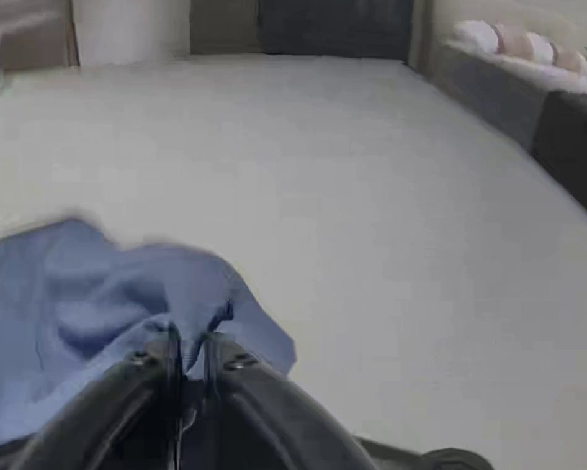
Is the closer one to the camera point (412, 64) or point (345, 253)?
point (345, 253)

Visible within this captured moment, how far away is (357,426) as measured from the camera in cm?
23.3

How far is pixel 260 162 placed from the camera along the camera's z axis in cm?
51.9

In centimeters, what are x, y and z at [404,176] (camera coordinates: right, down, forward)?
(16.9, -8.2, 51.8)

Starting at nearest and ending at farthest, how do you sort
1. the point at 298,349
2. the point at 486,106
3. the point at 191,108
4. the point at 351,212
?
1. the point at 298,349
2. the point at 351,212
3. the point at 191,108
4. the point at 486,106

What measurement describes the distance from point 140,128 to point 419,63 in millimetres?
2818

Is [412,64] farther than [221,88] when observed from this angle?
Yes

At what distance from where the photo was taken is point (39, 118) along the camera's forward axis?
2.109 ft

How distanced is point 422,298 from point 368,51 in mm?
2835

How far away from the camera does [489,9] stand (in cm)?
227.4

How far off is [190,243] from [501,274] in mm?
349

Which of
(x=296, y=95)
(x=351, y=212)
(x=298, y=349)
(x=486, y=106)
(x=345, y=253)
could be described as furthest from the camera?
(x=486, y=106)

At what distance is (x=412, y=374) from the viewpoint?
0.883 ft

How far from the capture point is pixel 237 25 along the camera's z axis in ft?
5.34

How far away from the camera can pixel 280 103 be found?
74.9cm

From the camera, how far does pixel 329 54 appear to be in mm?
2637

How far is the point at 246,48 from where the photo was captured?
1.68m

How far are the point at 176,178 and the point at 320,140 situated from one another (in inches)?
10.26

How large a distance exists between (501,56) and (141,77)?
2.36 metres

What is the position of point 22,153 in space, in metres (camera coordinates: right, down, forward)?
(-0.487, -0.138, 0.496)

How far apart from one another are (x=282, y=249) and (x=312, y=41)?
267.5 cm

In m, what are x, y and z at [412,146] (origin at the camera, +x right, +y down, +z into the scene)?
(0.219, -0.151, 0.611)

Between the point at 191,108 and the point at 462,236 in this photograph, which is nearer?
the point at 462,236
